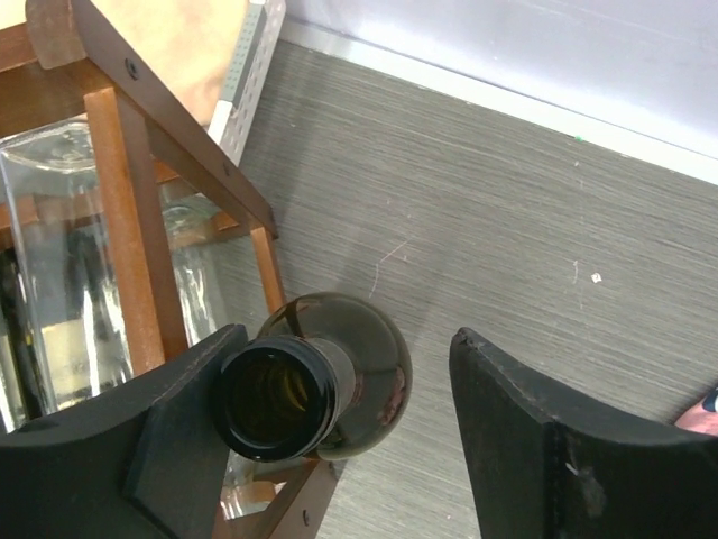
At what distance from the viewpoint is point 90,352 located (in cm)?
25.6

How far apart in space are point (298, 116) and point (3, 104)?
279 mm

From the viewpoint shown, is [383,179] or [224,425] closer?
[224,425]

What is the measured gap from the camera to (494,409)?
4.01 inches

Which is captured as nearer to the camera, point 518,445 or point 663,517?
point 663,517

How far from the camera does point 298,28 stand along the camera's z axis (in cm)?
44.5

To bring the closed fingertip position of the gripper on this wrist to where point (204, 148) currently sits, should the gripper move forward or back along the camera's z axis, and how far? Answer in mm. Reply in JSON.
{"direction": "forward", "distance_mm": 106}

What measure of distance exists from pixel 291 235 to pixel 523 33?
0.240 m

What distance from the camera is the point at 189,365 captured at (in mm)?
106

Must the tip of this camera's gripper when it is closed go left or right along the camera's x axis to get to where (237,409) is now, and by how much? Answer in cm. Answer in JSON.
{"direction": "left", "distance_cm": 2.3}

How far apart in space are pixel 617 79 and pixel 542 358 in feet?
0.733

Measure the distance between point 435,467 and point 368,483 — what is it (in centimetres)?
5.4

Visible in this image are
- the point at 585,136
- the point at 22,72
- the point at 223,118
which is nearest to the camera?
the point at 22,72

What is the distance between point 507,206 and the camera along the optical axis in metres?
0.406

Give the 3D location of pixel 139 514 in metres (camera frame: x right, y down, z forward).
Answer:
(-0.035, 0.039, 0.076)

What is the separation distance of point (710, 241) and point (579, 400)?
1.284ft

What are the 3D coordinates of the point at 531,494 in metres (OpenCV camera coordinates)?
(0.029, 0.038, 0.081)

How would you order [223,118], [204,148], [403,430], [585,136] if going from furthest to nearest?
1. [585,136]
2. [403,430]
3. [223,118]
4. [204,148]

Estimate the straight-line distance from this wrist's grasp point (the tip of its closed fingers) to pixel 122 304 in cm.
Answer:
7.4

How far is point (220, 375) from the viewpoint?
0.381 ft

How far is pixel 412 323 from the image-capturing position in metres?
0.396

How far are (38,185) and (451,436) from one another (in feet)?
1.063

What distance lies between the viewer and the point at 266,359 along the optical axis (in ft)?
0.363

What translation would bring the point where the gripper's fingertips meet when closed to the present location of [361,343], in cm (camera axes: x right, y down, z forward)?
(0.6, 1.1, 5.5)

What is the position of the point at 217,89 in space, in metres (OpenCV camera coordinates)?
(-0.105, -0.133, 0.359)

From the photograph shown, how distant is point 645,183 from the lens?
0.402m

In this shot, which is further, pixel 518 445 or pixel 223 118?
pixel 223 118
